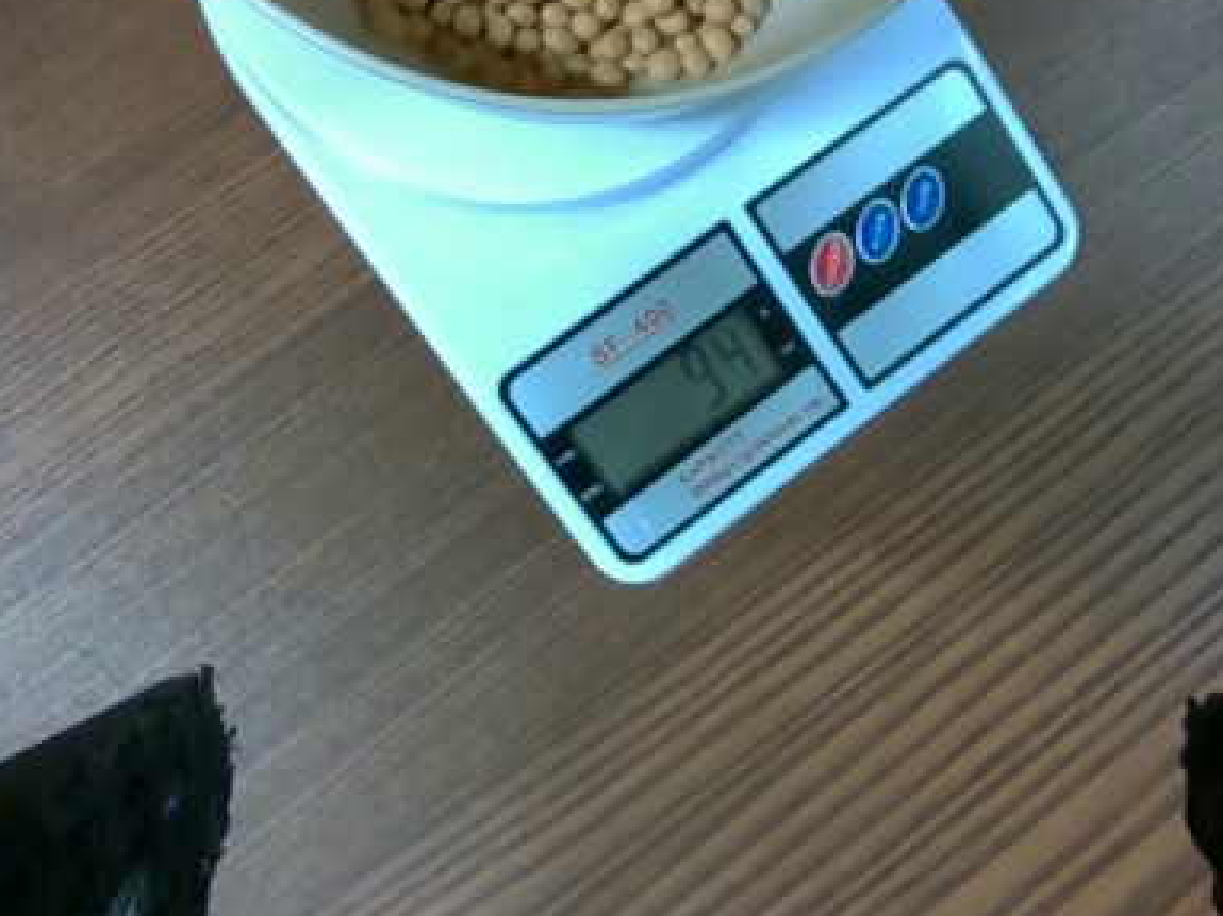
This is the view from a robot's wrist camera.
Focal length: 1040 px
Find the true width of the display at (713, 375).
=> 19mm
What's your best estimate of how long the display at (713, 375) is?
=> 51mm
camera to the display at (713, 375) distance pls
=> 253mm
